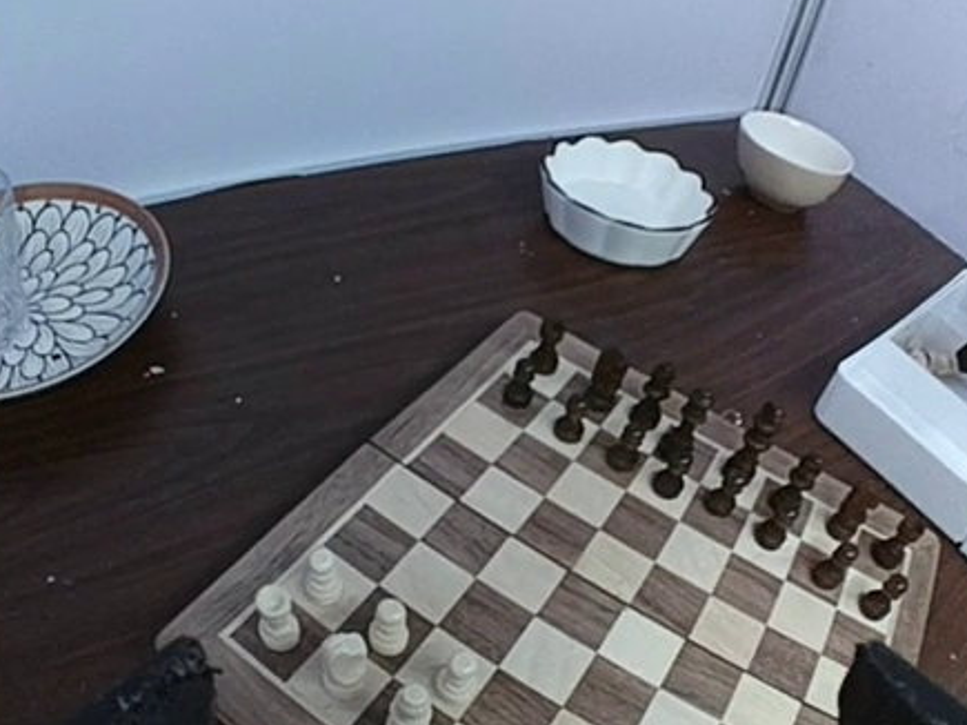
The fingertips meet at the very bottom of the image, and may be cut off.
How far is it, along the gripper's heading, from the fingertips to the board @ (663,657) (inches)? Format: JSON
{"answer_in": 5.6}

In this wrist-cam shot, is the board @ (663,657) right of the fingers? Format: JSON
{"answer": true}

